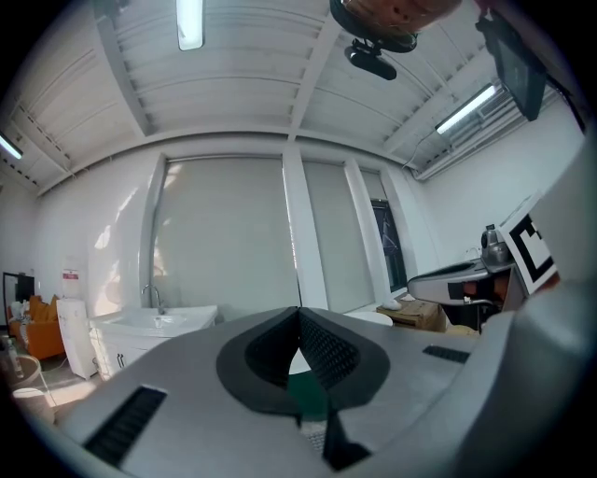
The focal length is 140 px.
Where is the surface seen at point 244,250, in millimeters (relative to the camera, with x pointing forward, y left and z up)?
(1386, 527, -124)

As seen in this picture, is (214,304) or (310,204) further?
(310,204)

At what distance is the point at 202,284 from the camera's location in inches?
46.41

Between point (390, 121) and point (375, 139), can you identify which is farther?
point (375, 139)

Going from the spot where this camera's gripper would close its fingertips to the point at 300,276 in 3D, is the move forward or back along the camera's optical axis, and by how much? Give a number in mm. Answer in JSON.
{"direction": "forward", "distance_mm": 1310}

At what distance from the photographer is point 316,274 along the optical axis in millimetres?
1387

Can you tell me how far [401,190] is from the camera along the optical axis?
2.205m

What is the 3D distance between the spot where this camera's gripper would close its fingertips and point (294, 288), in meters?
1.421

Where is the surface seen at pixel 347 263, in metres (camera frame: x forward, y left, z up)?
(1.684, -0.627, -0.314)

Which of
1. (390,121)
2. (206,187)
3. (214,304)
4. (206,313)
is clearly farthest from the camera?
(390,121)

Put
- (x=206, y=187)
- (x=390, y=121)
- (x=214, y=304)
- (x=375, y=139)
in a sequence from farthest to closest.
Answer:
(x=375, y=139) → (x=390, y=121) → (x=206, y=187) → (x=214, y=304)

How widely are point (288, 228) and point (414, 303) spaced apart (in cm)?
149.9

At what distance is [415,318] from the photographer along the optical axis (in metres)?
0.795

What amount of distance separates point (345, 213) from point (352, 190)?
43.2 centimetres

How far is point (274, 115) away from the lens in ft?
4.814

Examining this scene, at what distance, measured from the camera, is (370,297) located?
1668mm

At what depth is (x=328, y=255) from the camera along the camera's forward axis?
1.637m

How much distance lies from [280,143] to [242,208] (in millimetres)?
1004

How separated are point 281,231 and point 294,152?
42.96 inches

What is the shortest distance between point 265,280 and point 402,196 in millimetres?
2647

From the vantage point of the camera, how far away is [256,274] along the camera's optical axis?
1.368 m

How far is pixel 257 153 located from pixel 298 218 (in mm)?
1107

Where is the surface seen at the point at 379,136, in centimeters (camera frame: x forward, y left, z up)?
(192.3, -141.3, 174.8)

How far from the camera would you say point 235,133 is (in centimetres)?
147.9

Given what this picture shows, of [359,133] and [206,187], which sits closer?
[206,187]

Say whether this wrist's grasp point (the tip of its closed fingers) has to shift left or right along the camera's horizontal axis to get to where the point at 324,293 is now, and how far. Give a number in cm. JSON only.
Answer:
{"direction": "right", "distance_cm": 26.7}

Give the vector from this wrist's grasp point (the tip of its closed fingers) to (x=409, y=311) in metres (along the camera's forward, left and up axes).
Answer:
(0.811, -0.926, -0.555)
